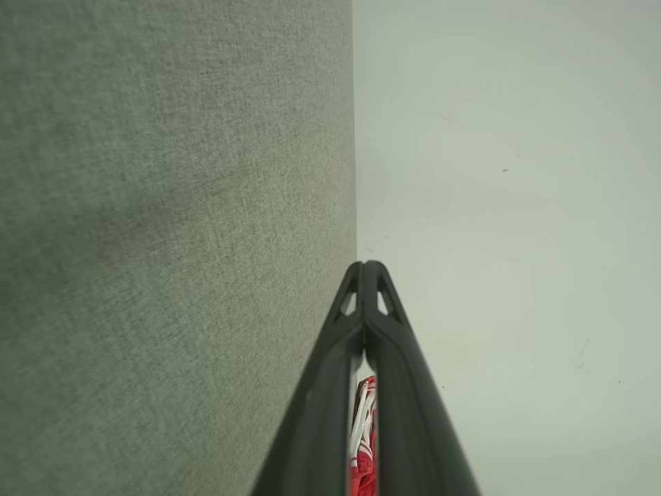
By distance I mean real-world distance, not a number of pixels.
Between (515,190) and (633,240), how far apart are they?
0.147m

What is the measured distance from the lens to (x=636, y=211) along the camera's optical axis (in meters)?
0.346

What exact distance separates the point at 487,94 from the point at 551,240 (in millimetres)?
189

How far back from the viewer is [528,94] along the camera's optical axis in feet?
1.145

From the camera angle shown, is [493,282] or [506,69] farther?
[493,282]

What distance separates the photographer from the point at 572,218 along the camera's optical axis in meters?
0.373

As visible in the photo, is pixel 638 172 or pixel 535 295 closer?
pixel 638 172

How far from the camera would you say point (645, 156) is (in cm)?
33.3

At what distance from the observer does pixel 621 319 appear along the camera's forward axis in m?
0.391

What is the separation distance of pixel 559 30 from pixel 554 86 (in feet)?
0.192

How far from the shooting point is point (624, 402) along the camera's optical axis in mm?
436

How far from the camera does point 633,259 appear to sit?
360mm

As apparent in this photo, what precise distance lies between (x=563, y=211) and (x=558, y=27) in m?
0.202

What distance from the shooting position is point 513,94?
35.4 cm

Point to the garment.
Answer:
[363,435]

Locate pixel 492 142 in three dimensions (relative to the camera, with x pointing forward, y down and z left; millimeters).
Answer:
(373, -123, -188)

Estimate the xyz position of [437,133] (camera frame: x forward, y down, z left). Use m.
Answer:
(0.385, -0.135, -0.126)
